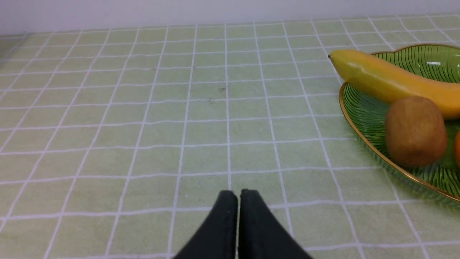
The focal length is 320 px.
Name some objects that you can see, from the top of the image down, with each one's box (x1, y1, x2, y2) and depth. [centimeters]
- green bowl: [339, 44, 460, 208]; 29.0 cm
- yellow banana: [328, 49, 460, 119]; 32.2 cm
- brown round fruit: [385, 96, 448, 167]; 27.8 cm

